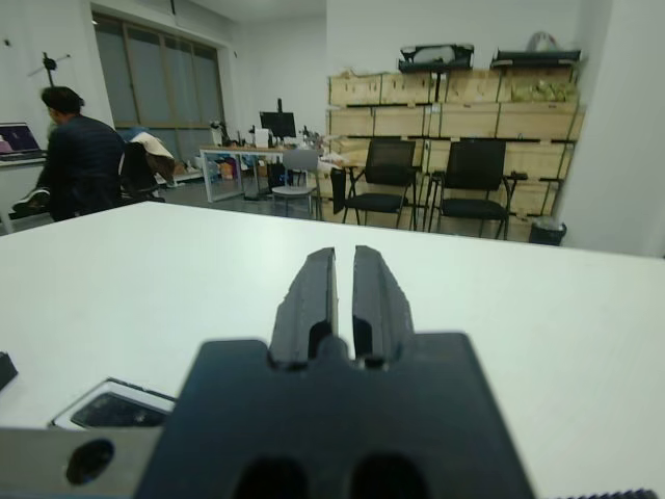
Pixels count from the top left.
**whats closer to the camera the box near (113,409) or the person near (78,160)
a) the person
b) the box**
b

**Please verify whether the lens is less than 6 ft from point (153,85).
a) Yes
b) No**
b

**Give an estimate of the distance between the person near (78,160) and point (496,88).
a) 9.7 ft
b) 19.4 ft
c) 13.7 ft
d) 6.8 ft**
a

